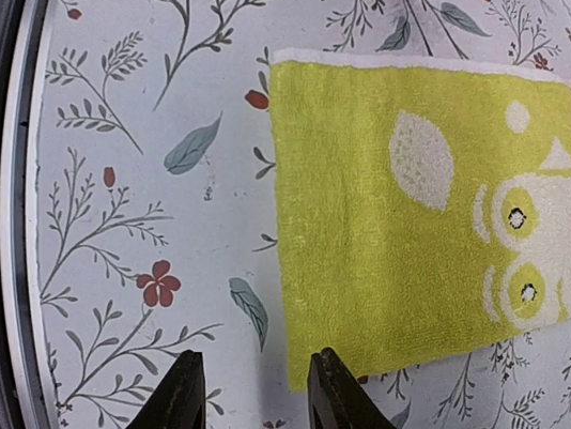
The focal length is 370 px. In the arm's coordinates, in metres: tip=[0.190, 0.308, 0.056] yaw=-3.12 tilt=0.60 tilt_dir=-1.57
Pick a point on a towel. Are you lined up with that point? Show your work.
Towel: pixel (434, 178)
Going straight down, the gripper lands at: (254, 326)
Error right in the image ≈ 0.072 m
Error up in the image ≈ 0.056 m
Image right, in the arm's axes = (cos(yaw), sin(yaw)) = (cos(-3.12), sin(-3.12)) = (-1.000, -0.022)
Image up, in the arm's axes = (-sin(yaw), cos(yaw)) = (0.022, -1.000)
Move = error right × image right + error up × image up = 0.072 × (-1.000, -0.022) + 0.056 × (0.022, -1.000) = (-0.071, -0.058) m
Target = tip + move = (0.190, 0.308) + (-0.071, -0.058) = (0.119, 0.250) m
Distance to move = √((-0.071)² + (-0.058)²) = 0.092 m
Lined up (within 0.02 m)? 0.092 ≥ 0.02, so no
